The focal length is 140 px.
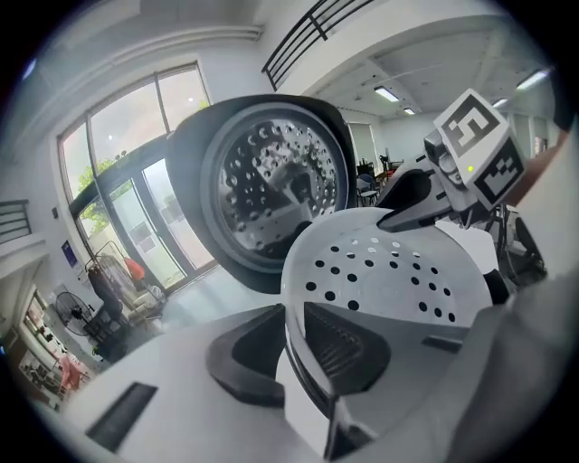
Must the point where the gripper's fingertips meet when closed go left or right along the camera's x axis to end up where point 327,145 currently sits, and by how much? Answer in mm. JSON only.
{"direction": "right", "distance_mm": 48}

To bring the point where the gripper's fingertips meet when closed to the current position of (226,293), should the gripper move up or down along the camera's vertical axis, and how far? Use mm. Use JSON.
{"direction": "down", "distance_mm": 818}

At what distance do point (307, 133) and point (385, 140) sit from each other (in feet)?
23.138

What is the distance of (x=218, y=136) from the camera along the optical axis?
4.08 inches

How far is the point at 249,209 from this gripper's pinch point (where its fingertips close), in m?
0.110

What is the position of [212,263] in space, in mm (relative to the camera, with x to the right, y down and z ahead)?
(-1667, 608, 2581)

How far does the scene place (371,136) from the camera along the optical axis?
13.874ft

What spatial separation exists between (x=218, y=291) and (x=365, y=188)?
152.83 inches

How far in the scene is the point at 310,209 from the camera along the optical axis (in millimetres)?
206

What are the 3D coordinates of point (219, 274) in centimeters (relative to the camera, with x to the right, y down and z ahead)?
(-135.1, 74.4, 231.1)

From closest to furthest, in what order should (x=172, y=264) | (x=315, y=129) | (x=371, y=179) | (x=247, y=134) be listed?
(x=247, y=134) < (x=315, y=129) < (x=172, y=264) < (x=371, y=179)

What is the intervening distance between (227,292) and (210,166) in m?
2.133

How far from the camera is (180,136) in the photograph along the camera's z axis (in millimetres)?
90

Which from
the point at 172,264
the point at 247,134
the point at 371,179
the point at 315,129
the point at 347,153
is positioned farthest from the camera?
the point at 371,179

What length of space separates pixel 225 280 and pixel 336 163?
2.391 metres

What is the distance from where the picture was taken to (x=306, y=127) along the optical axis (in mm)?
157

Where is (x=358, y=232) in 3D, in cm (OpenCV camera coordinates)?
(8.5, -0.2, 16.4)

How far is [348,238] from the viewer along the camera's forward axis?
0.513ft

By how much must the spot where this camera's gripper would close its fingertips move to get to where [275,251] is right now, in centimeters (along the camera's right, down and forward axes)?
(-3.1, -3.0, 7.5)

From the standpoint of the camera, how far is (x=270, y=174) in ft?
0.517

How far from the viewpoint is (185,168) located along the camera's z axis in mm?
97

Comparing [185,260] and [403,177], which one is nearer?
[403,177]

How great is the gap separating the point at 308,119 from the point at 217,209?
16.3cm

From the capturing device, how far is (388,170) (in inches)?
168.78

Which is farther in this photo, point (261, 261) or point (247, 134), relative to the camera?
point (261, 261)

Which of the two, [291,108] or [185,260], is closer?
[291,108]

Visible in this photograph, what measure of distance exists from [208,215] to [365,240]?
18.0cm
